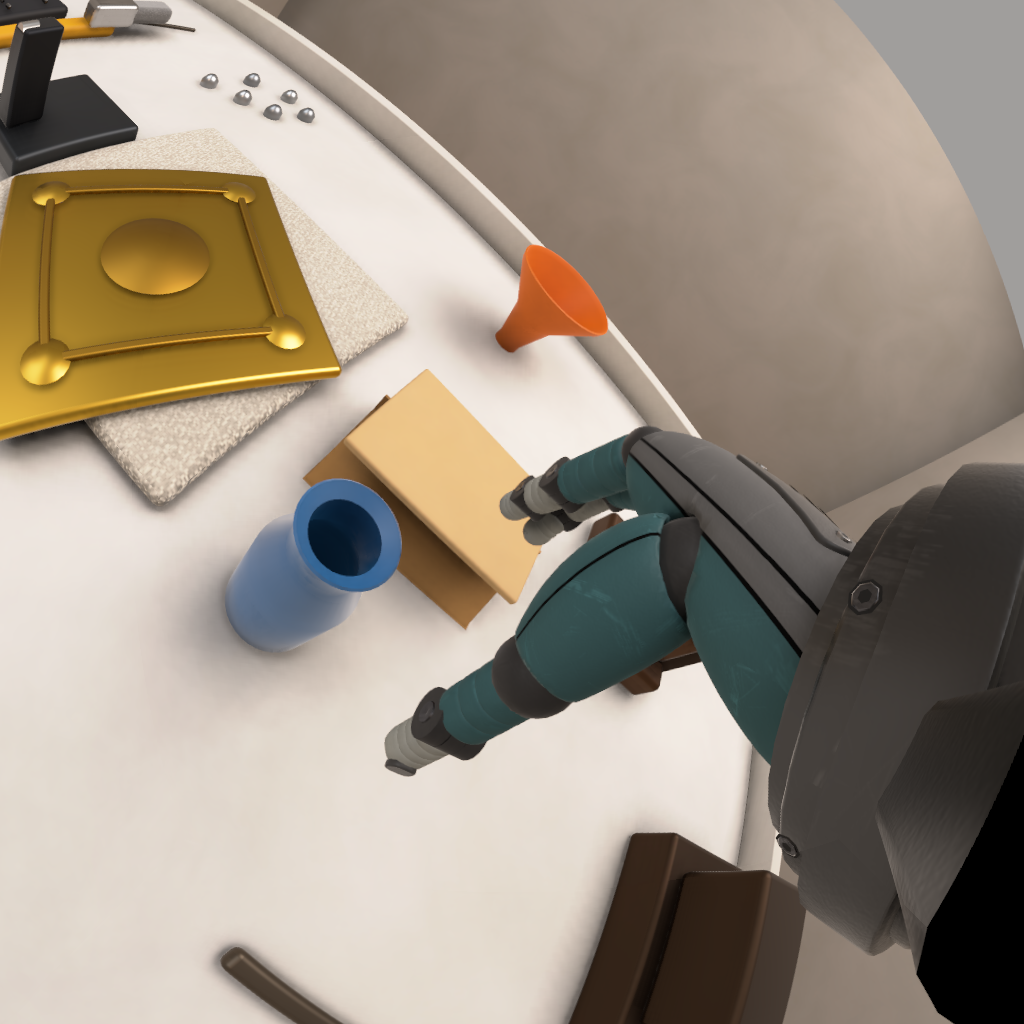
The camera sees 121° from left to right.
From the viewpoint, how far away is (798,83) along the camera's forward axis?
1.041 m

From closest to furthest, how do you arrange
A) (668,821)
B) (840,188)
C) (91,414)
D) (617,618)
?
(617,618) < (91,414) < (668,821) < (840,188)

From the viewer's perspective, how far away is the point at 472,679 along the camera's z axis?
10.0 cm

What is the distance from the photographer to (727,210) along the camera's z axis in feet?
4.872

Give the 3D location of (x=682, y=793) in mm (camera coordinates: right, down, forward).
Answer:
(163, 269, 390)

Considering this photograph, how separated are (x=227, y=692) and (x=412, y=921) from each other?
16.0cm

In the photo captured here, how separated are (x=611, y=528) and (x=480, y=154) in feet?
7.126

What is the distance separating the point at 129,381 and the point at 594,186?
1.948m

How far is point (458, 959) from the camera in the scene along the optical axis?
0.642ft

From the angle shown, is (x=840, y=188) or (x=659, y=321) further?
(x=659, y=321)

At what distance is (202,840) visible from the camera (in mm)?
152

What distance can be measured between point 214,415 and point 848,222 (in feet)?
6.886

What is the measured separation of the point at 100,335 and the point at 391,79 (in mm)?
2255

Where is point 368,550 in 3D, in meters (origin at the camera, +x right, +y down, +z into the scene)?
(-0.055, 0.015, 0.180)

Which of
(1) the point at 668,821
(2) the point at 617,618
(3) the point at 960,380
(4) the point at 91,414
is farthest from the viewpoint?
(3) the point at 960,380

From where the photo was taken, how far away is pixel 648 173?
150.2cm

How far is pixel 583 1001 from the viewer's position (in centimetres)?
21.5

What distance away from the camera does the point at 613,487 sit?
0.131 m

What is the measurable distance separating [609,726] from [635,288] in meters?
1.889

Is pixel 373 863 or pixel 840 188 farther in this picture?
pixel 840 188

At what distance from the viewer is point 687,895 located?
258mm

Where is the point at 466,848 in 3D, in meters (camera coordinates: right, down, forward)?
(-0.027, 0.199, 0.237)

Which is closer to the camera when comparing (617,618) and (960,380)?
(617,618)
